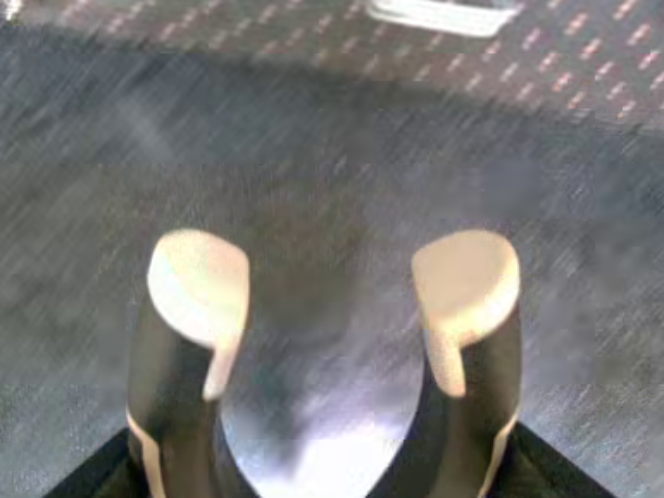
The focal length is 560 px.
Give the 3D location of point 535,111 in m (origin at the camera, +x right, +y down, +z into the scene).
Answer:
(0.101, -0.069, 0.284)

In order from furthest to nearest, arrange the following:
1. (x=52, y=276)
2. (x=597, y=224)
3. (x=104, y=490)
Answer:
1. (x=597, y=224)
2. (x=52, y=276)
3. (x=104, y=490)

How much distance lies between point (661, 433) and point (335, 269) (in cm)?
17.1

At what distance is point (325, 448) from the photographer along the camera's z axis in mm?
254

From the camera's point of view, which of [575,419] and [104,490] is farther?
[575,419]

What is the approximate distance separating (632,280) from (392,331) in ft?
0.39

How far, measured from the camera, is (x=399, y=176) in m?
0.27

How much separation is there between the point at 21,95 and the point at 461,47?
0.694 feet

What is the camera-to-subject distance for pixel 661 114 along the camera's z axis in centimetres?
28.0

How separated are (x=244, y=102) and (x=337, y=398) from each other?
149 millimetres

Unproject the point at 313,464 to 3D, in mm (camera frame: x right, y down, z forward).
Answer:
(-9, 98, 253)

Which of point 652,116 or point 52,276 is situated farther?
point 652,116

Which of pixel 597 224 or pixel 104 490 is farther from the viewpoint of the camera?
pixel 597 224

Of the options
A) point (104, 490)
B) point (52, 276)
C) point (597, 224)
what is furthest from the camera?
point (597, 224)

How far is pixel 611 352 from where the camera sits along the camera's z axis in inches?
10.61

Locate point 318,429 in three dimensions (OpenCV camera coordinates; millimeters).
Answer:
(-7, 83, 255)

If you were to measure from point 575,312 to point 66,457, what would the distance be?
24.6 cm

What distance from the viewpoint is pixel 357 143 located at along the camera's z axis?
275 millimetres

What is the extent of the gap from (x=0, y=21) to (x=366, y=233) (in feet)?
0.69

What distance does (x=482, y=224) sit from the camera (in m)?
0.27

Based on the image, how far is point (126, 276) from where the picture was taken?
0.849ft

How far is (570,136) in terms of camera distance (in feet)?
0.93

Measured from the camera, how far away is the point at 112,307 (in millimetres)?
256
